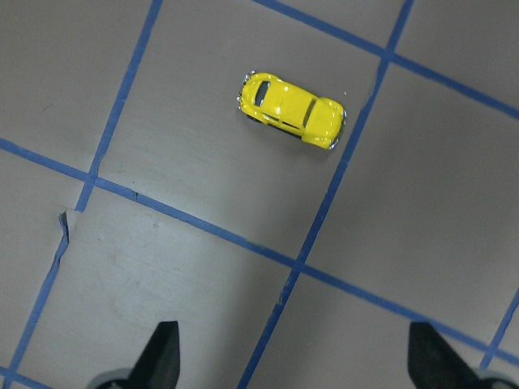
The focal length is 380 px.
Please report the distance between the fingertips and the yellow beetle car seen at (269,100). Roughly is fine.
26cm.
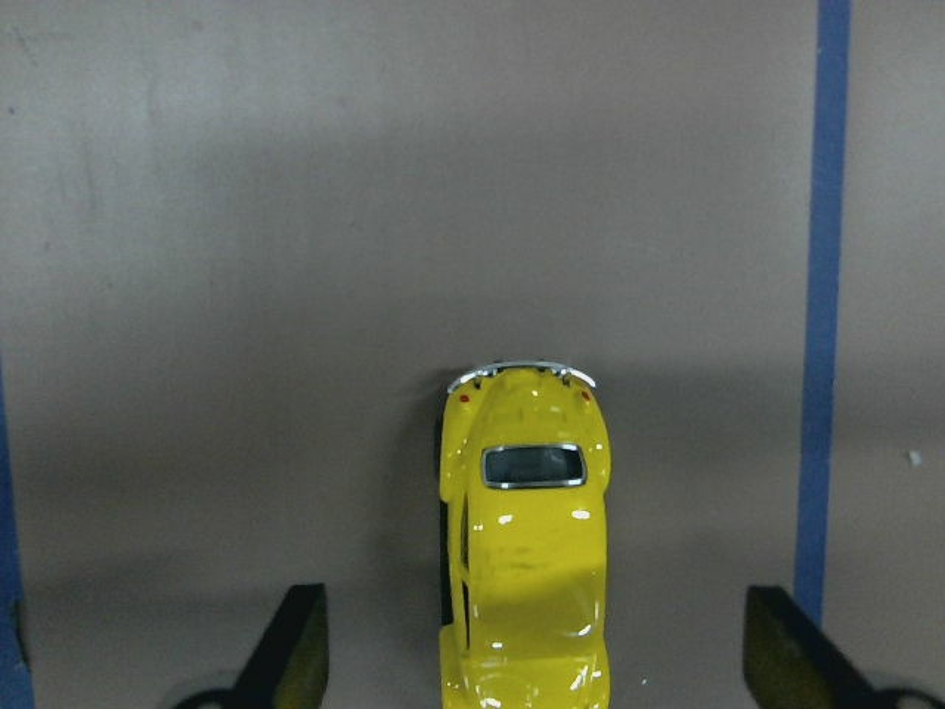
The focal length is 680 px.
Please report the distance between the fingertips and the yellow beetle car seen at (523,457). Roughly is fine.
3cm.
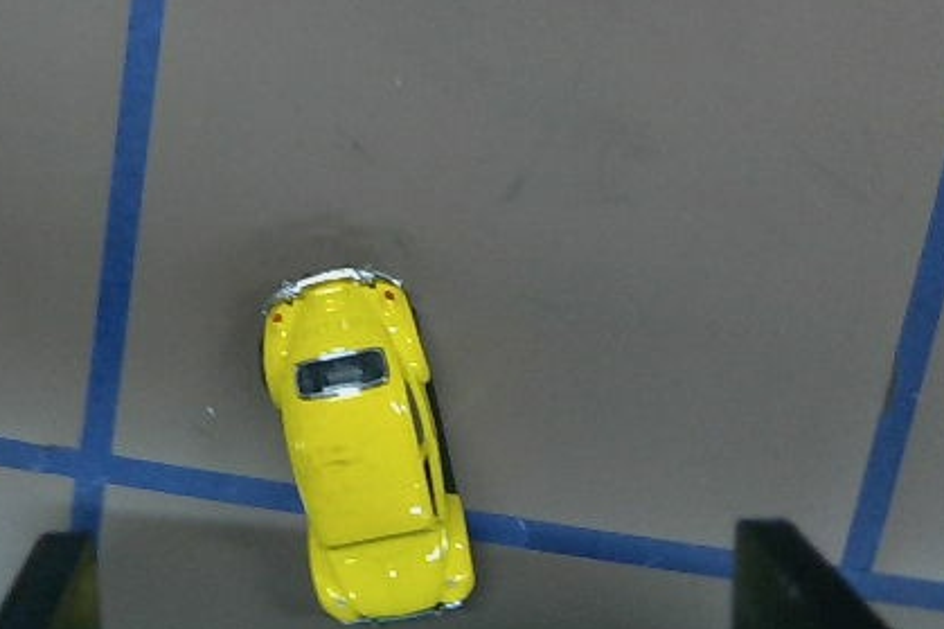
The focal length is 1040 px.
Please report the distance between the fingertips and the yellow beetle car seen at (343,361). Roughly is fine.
13cm.
